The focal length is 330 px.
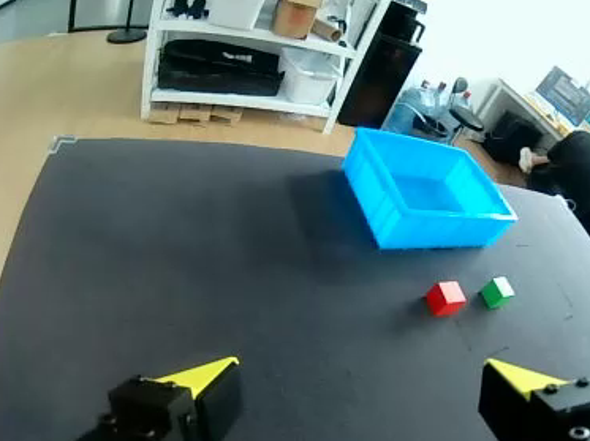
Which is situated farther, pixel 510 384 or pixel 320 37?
pixel 320 37

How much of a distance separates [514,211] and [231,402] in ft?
2.237

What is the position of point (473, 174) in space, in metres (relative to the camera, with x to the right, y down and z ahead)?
(0.293, -0.081, 0.493)

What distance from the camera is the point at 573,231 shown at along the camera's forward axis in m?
0.638

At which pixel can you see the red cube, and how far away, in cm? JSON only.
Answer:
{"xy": [443, 299], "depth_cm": 33.0}

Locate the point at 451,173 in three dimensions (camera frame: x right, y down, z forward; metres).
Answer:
(0.272, -0.088, 0.538)

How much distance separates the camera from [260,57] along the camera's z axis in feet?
5.885

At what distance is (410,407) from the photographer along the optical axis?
25.8 centimetres

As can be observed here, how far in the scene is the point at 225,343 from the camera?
267mm

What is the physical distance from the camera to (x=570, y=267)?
1.660ft

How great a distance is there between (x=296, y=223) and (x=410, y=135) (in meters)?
1.971

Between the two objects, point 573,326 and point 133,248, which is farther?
point 573,326

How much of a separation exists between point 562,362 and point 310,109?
1802mm

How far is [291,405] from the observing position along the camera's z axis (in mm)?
242

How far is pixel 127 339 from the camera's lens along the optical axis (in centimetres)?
24.5

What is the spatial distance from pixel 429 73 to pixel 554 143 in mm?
1395

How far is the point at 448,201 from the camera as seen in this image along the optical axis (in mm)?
512
